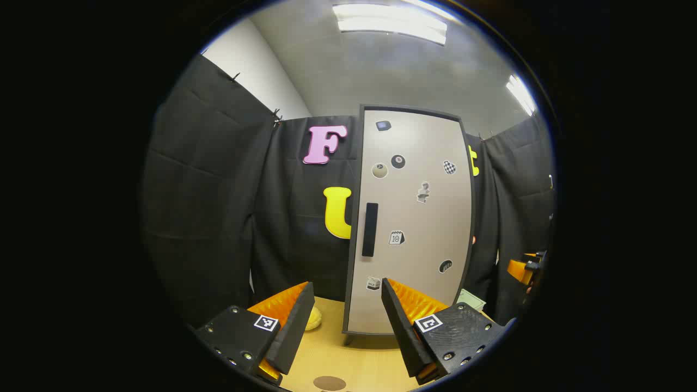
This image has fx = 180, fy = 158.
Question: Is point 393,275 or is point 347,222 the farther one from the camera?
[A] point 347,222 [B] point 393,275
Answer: A

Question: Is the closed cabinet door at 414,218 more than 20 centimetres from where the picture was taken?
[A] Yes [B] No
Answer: A

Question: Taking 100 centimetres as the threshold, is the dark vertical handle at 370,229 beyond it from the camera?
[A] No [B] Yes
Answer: A

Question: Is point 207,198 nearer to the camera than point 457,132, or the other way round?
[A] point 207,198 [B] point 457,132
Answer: B

